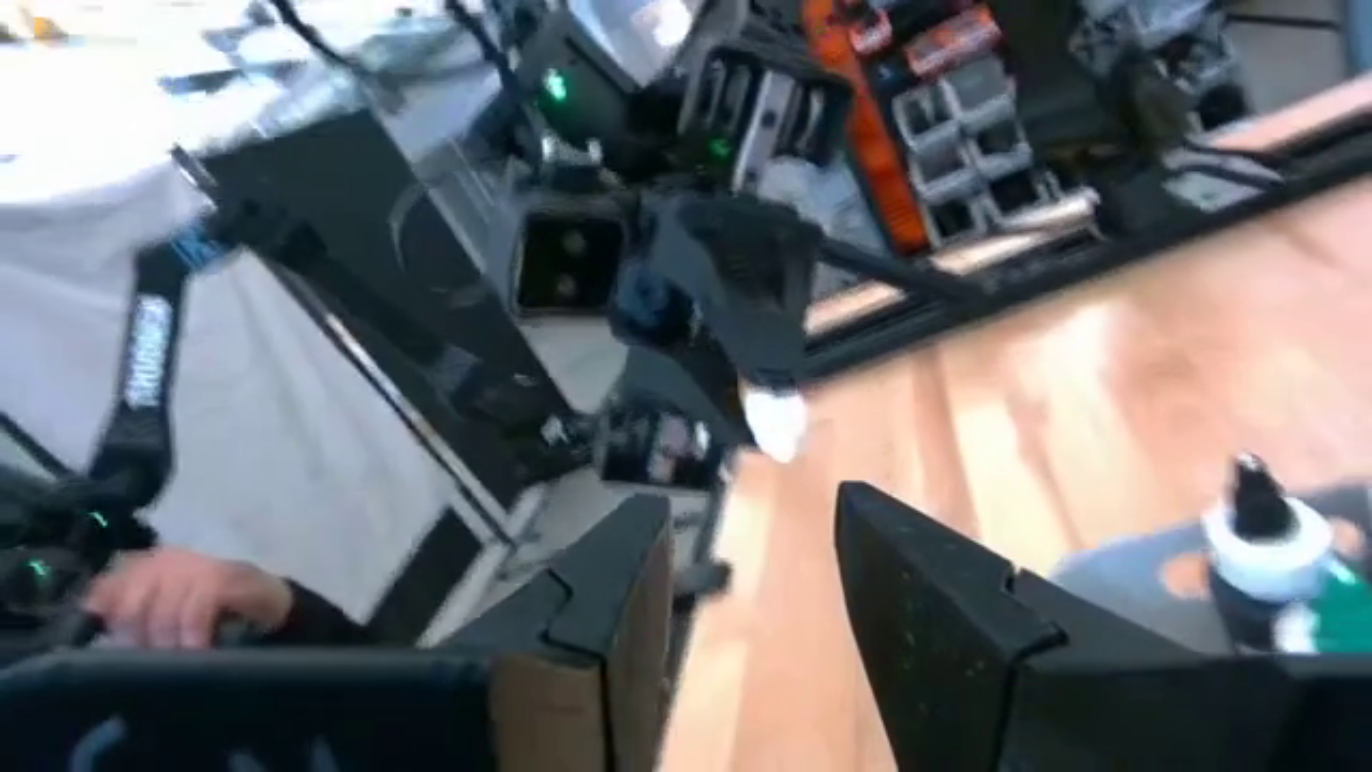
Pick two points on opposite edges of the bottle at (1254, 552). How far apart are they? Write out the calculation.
Physical span ≈ 3.7 cm
Edge pixels: (1213, 600), (1299, 502)
Span in the image = √((1299 − 1213)² + (600 − 502)²) = 130 px
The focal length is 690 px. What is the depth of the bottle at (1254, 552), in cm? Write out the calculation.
Distance from the camera = focal length × physical span ÷ span in the image = 690 × 3.7 ÷ 130 = 19.6 cm
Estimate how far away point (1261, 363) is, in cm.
38.6
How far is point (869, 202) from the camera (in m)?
2.44
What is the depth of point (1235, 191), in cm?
50.2
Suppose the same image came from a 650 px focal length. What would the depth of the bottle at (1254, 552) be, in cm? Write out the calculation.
Distance from the camera = focal length × physical span ÷ span in the image = 650 × 3.7 ÷ 130 = 18.5 cm
